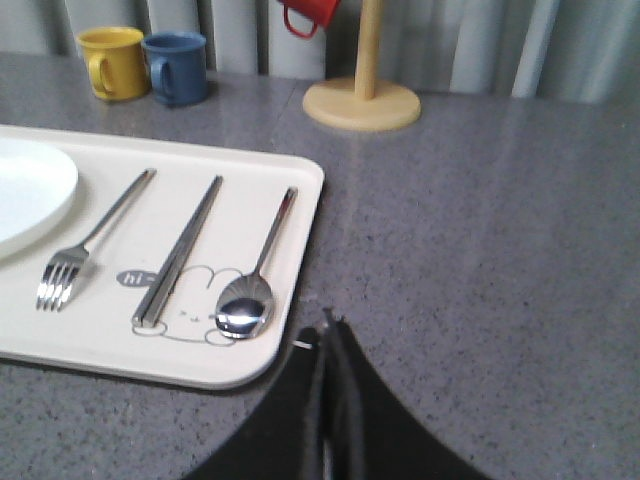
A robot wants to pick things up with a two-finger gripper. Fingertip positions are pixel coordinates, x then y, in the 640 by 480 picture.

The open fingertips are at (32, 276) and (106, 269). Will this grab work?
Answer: Yes

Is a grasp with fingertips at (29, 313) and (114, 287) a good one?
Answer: No

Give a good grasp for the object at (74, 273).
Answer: [[39, 273], [100, 278]]

